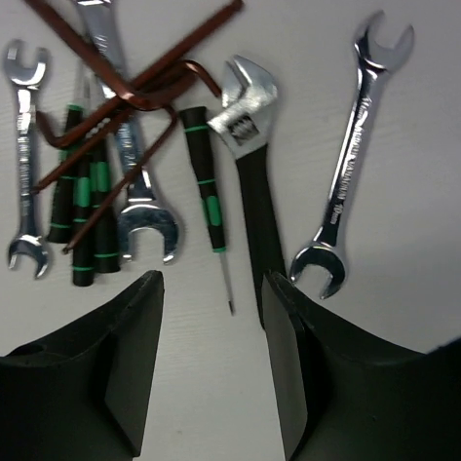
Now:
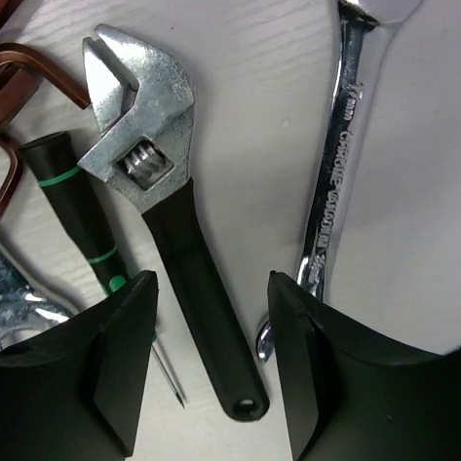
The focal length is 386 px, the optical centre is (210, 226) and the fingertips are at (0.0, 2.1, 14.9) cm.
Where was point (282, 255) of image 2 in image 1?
[315, 199]
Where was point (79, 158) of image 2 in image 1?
[208, 120]
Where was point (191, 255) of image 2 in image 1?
[258, 192]
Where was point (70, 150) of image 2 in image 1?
[204, 116]
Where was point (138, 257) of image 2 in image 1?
[226, 188]
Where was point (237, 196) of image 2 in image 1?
[292, 158]
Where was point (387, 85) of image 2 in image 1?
[385, 105]
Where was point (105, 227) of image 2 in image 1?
[211, 165]
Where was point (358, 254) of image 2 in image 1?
[365, 208]
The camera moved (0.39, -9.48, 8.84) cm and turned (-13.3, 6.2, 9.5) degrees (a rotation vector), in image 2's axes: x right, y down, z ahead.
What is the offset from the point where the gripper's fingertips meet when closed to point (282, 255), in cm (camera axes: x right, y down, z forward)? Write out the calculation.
Match in image 1: (315, 199)
Lens distortion: small
With the camera's turn undone = (315, 199) rotated by (13.3, -6.2, -9.5) degrees = (262, 93)
Disparity in y = 93 - 255 = -162 px
Pixels from centre = 93 - 226 = -133 px
Depth = (focal length * move down - pixels from centre * move ahead) / disparity = (386 * (-9.48) - (-133) * 8.84) / (-162) = (-3659.28 - (-1175.72)) / (-162) = -2483.56 / (-162) = 15.3 cm
Right of the camera = (x - centre x) * depth / focal length = (282 - 210) * 15.3 / 386 = 2.9 cm
Down from the camera = (y - centre y) * depth / focal length = (255 - 226) * 15.3 / 386 = 1.1 cm
Offset = (right, down, depth) - fingertips = (2.9, 1.1, 15.3) - (0.0, 2.1, 14.9) = (2.9, -1.0, 0.4) cm
Would closing now pinch that exact spot? maybe
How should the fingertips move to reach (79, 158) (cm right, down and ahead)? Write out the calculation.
Match in image 1: (208, 120)
Lens distortion: small
With the camera's turn undone = (208, 120) rotated by (13.3, -6.2, -9.5) degrees = (136, 20)
Disparity in y = 20 - 158 = -138 px
Pixels from centre = 20 - 226 = -206 px
Depth = (focal length * move down - pixels from centre * move ahead) / disparity = (386 * (-9.48) - (-206) * 8.84) / (-138) = (-3659.28 - (-1821.04)) / (-138) = -1838.24 / (-138) = 13.3 cm
Right of the camera = (x - centre x) * depth / focal length = (79 - 210) * 13.3 / 386 = -4.5 cm
Down from the camera = (y - centre y) * depth / focal length = (158 - 226) * 13.3 / 386 = -2.3 cm
Offset = (right, down, depth) - fingertips = (-4.5, -2.3, 13.3) - (0.0, 2.1, 14.9) = (-4.5, -4.4, -1.6) cm
Would closing now pinch that exact spot? no
